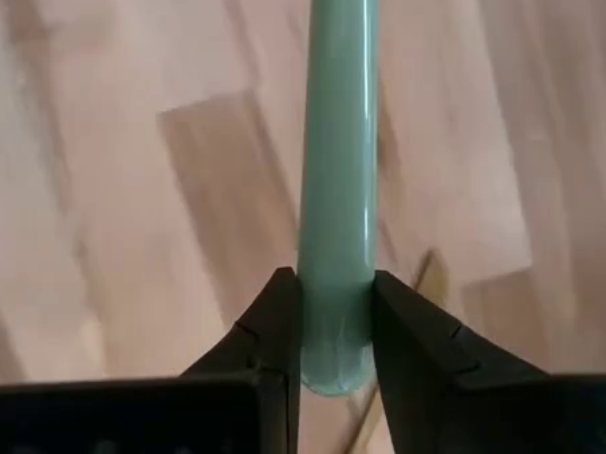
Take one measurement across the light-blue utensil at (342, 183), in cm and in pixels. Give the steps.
Actual size ≈ 1.5 cm
Edges: (303, 182), (377, 184)
Apparent size = √((377 − 303)² + (184 − 182)²) = 74 px
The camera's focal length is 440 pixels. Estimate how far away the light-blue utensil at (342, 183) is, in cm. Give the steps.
Distance = focal length × actual size ÷ apparent size = 440 × 1.5 ÷ 74 = 8.9 cm
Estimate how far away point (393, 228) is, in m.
0.178
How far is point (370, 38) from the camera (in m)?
0.086
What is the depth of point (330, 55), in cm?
8.5
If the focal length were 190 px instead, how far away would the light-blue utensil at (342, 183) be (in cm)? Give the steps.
Distance = focal length × actual size ÷ apparent size = 190 × 1.5 ÷ 74 = 3.9 cm
